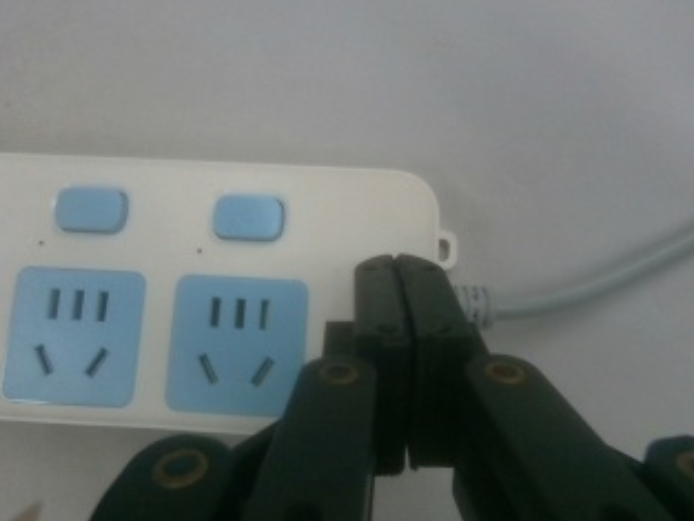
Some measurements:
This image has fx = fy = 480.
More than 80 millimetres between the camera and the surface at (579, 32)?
yep
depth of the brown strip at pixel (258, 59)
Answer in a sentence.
I can't find the brown strip in this picture.
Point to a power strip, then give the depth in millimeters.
(160, 295), 124 millimetres
